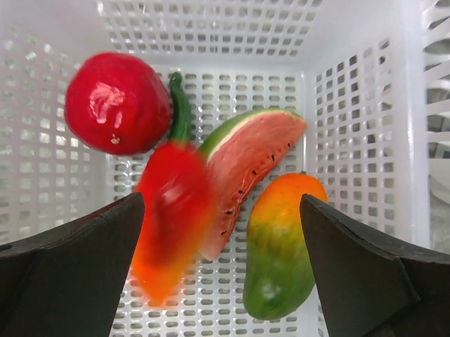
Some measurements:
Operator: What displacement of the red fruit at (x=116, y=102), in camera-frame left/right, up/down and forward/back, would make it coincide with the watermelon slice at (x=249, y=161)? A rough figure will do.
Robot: right 4 inches / down 2 inches / forward 2 inches
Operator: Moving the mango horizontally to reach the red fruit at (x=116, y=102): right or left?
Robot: left
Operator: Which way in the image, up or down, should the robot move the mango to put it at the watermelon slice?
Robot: up
